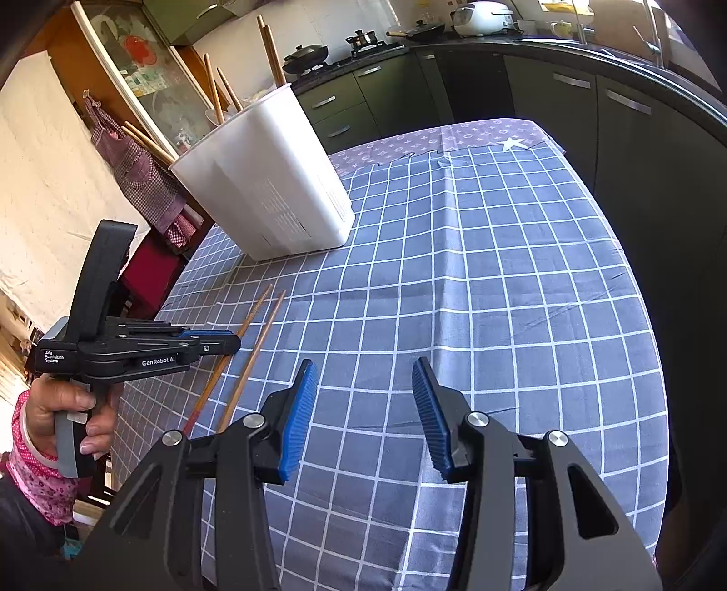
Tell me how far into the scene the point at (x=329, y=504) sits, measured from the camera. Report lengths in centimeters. Roughly 13.5 centimeters from the viewpoint.
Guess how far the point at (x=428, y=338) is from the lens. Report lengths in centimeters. Depth: 17.7 centimeters.
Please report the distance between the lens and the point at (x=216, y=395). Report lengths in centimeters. Roughly 22.2 centimeters.
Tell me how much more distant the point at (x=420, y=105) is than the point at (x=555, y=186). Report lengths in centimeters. 121.5 centimeters farther.
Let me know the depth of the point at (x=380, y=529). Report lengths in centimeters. I'd say 11.5 centimeters.
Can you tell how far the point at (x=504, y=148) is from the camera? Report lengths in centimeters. Approximately 27.3 centimeters.
